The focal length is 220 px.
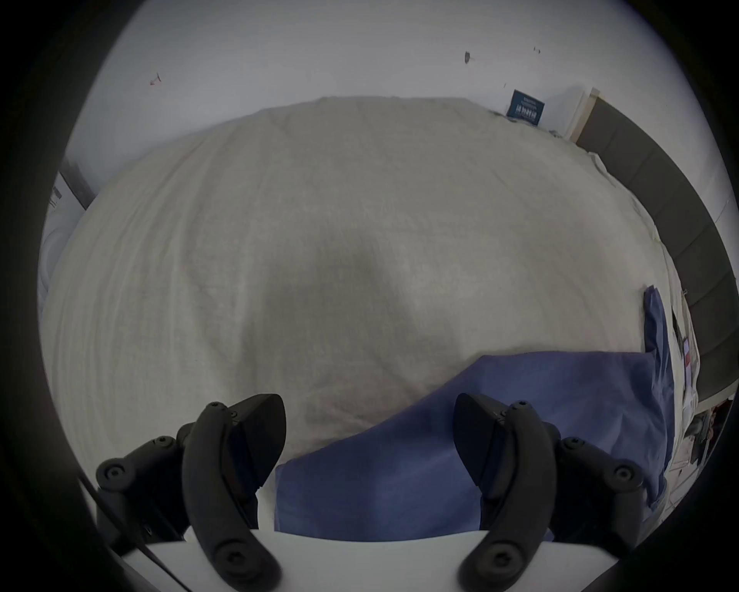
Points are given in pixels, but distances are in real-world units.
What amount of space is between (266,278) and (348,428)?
4.51 inches

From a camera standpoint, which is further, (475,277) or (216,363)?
(475,277)

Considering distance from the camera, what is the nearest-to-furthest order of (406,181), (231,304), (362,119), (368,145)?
(231,304) < (406,181) < (368,145) < (362,119)

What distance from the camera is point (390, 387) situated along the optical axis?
0.12 metres

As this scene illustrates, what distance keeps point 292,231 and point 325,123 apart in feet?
0.89

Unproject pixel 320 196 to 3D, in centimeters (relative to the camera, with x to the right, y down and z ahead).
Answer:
(-4.7, -9.5, 18.9)

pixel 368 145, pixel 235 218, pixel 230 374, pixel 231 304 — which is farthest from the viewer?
pixel 368 145

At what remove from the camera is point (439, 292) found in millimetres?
148

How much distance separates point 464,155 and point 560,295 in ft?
0.75

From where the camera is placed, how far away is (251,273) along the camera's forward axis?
0.485 ft

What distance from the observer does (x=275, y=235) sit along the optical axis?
16.6 cm

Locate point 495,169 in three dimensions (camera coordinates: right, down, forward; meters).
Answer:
(0.179, -0.182, 0.243)

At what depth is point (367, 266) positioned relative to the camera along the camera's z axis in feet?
0.51

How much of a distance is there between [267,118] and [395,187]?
390 mm

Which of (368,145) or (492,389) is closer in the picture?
(492,389)

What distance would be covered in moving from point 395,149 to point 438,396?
0.28 m

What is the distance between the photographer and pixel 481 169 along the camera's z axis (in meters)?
0.24

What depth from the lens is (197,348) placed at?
12.0 cm

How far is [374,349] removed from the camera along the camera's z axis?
0.422 feet

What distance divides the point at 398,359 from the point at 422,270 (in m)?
0.07

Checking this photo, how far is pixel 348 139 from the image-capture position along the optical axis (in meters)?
0.26

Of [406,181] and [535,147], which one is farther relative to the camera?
[535,147]

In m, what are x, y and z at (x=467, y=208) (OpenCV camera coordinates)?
(0.097, -0.088, 0.193)
